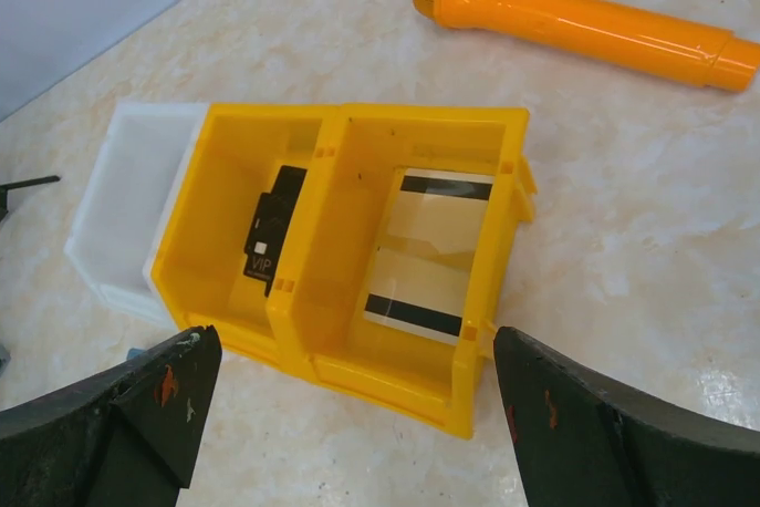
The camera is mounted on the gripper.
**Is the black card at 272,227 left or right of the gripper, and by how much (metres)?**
The horizontal offset in the image from the tool tip to the black card at 272,227 is 0.072 meters to the left.

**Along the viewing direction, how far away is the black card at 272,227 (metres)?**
Relative to the camera, the black card at 272,227 sits at a depth of 0.399 meters.

